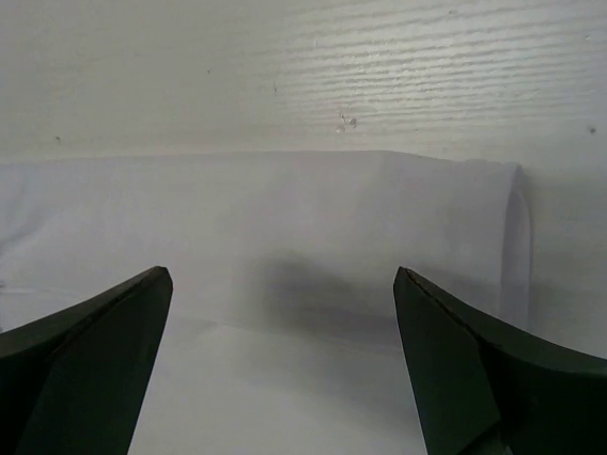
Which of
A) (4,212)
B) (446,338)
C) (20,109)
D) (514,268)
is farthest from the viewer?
(4,212)

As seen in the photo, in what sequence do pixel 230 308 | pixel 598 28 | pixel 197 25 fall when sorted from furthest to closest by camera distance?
pixel 230 308 → pixel 197 25 → pixel 598 28

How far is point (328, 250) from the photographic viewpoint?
20.2 centimetres

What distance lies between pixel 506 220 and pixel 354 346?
92 millimetres

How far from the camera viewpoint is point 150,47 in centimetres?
21.8

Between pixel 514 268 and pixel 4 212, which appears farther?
pixel 4 212

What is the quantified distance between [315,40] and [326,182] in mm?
63

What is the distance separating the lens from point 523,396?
0.218 ft

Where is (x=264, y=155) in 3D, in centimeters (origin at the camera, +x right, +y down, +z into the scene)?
(-1.9, -3.5, 20.5)

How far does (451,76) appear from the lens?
16.7 centimetres

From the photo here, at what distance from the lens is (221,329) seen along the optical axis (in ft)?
0.778

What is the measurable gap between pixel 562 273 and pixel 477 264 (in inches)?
1.25

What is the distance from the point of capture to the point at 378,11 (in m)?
0.173

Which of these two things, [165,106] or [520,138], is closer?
[520,138]

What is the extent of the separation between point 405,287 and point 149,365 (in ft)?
0.281

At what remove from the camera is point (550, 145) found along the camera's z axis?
0.159 metres

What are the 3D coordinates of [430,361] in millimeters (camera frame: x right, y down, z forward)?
(34, 36, 111)

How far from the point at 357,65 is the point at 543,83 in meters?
0.072

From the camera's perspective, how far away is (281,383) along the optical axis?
22.9 cm

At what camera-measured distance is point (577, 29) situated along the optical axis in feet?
0.488

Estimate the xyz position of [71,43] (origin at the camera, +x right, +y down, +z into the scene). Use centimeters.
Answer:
(-13.4, -10.6, 23.8)

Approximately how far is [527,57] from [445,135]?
4.0cm

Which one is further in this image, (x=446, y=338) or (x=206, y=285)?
(x=206, y=285)
